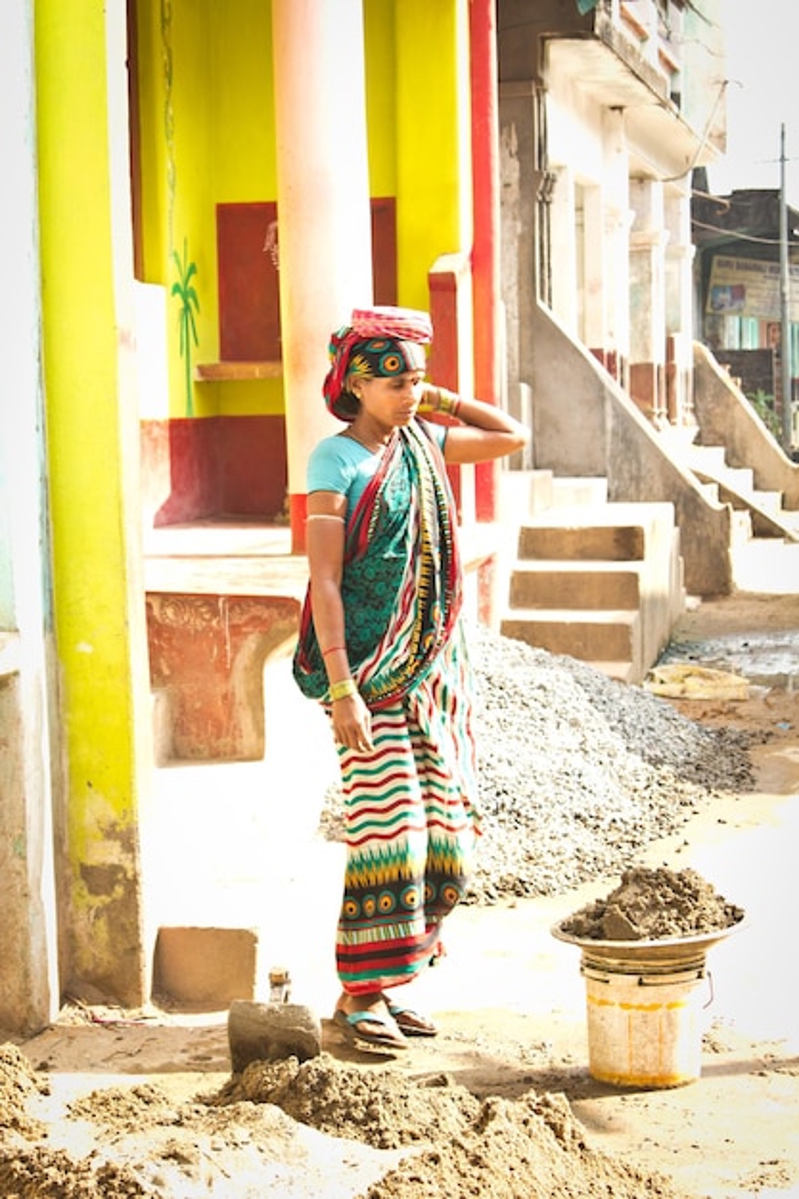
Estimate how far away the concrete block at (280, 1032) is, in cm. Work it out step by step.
Edges: (227, 1037), (322, 1037)
True size ~ 22.5 cm
Apparent size = 322 - 227 = 95 px
Focal length ~ 1820 px
Distance from the camera = focal length * true size / apparent size = 1820 * 22.5 / 95 = 431.1 cm
